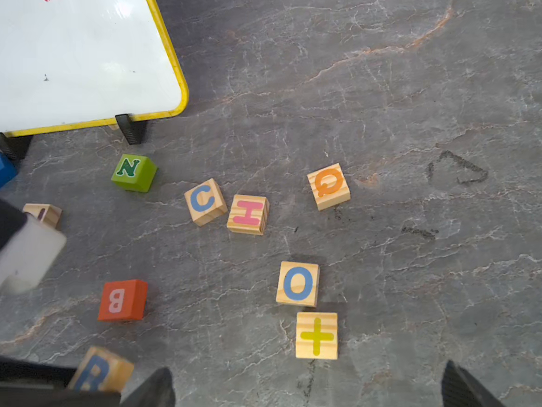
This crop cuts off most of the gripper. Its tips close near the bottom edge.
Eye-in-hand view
> Give the along-axis distance from the fingertip plane to the green block at (135, 169). (in mm)
221 mm
> what's the forward distance to the orange block at (123, 297) from the fingertips along the gripper's pointing direction
(in mm)
135 mm
> Tell me the sideways offset of the orange block at (123, 297) relative to the end effector. (in mm)
Left: 151 mm
